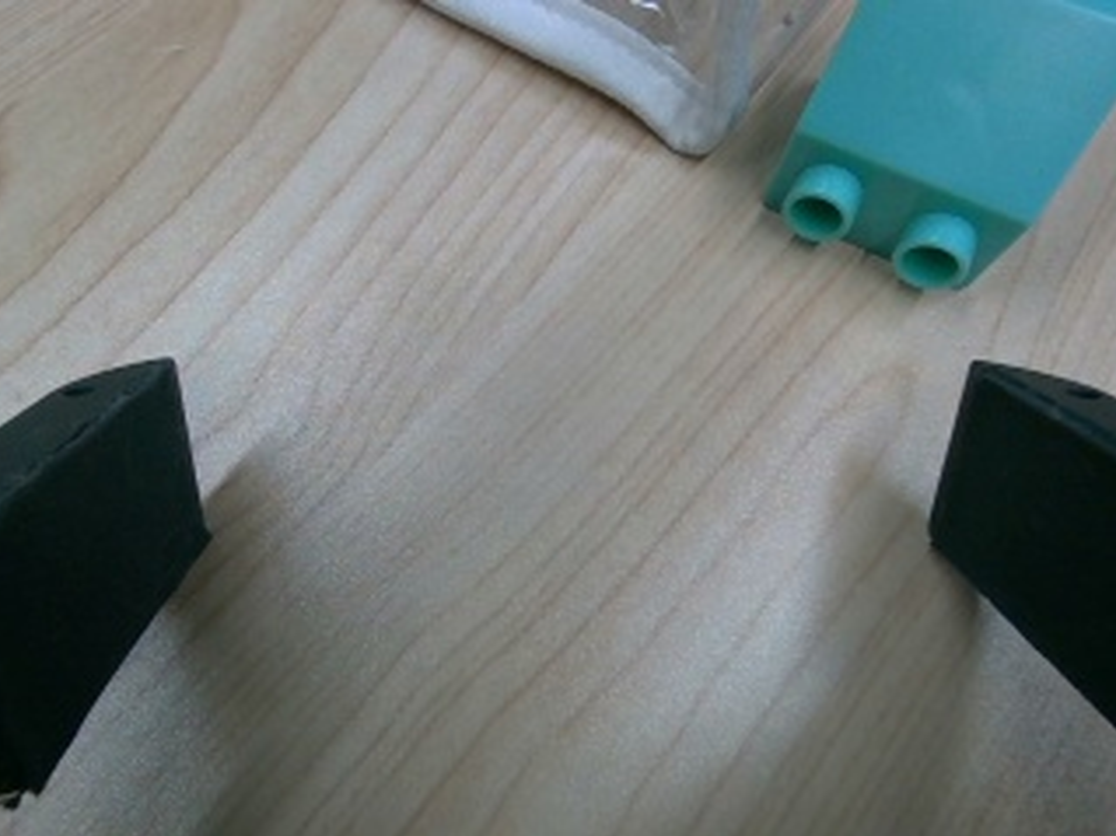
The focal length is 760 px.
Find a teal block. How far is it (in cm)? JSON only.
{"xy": [963, 120], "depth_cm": 9.3}
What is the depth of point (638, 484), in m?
0.097
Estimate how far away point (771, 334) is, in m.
0.106
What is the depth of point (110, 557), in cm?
6.8
